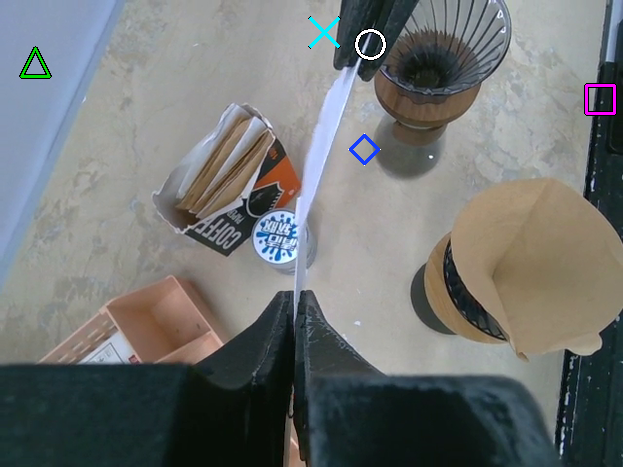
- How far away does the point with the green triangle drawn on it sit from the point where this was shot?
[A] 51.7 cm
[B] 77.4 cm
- A
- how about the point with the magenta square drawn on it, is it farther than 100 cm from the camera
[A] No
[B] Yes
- A
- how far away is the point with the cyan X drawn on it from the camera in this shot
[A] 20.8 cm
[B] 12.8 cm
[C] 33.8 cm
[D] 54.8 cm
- D
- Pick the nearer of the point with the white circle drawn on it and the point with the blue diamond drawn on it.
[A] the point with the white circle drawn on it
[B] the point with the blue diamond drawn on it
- A
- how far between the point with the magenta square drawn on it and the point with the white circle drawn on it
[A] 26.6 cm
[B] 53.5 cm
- B
